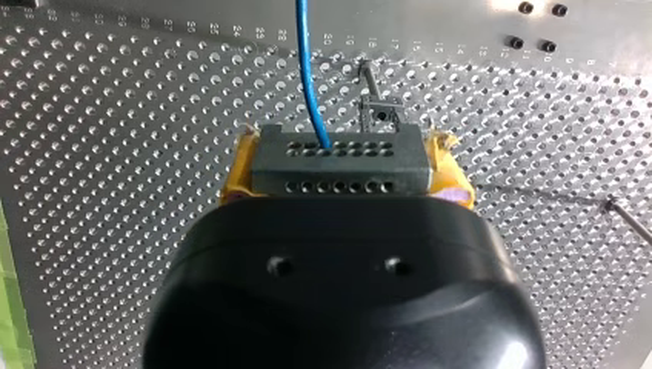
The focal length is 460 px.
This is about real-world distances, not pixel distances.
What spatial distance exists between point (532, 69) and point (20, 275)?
23.54 inches

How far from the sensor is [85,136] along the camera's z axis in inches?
17.93

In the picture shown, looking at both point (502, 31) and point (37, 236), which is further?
point (37, 236)

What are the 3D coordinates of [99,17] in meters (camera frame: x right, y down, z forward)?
(-0.196, -0.149, 0.401)

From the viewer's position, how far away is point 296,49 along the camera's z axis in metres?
0.415

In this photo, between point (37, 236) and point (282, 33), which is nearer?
point (282, 33)

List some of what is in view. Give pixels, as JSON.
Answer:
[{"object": "rigid connector", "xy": [339, 169]}]

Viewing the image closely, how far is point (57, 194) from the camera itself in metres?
0.487

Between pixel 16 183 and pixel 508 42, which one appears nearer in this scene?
pixel 508 42

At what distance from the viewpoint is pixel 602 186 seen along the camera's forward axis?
0.487m

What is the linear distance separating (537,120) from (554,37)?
0.078 metres

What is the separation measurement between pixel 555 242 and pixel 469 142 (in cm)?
16.7

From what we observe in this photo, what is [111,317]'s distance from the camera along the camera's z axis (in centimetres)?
57.3

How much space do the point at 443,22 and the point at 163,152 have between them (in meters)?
0.294

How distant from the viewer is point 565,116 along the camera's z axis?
0.446 metres

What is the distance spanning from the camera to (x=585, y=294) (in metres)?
0.554

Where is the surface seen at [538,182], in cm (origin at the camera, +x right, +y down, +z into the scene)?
(22.2, -0.8, 48.1)

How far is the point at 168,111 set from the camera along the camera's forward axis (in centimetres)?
44.3
